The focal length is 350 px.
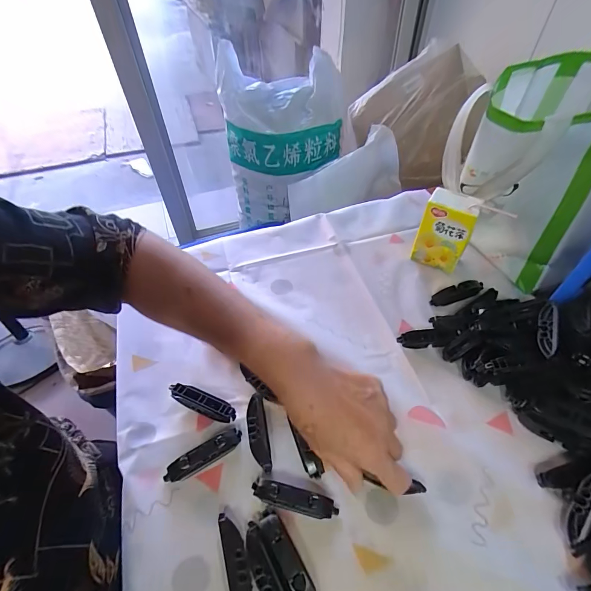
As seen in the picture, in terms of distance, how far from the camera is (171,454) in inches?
14.25

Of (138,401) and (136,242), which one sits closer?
(136,242)

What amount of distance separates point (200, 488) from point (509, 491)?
0.305m

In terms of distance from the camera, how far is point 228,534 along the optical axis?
30.9 cm

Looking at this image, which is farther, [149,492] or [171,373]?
[171,373]

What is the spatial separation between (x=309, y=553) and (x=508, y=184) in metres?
0.457

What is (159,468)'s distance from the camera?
1.156ft

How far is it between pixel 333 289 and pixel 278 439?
21.8cm

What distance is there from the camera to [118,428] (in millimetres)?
379

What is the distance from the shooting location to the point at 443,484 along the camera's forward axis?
34.1 centimetres

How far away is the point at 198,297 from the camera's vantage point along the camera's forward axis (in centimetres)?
30.1

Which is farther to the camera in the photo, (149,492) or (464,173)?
(464,173)

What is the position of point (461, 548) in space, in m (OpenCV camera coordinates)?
(0.147, 0.224, 0.307)

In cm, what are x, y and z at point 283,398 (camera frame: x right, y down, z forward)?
(-1.0, 8.4, 28.3)

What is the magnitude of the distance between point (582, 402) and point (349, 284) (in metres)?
0.289

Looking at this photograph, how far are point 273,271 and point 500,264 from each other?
332mm

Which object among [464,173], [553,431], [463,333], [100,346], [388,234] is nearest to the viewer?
[553,431]

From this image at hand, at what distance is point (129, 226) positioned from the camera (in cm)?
32.8

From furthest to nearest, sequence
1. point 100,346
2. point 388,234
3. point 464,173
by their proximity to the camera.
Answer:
1. point 100,346
2. point 388,234
3. point 464,173

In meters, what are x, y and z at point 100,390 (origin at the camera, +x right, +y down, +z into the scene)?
(-0.378, 0.184, 0.673)

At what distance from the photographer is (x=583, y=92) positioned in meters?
0.415

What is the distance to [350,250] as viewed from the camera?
545 mm

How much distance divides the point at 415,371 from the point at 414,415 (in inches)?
2.39
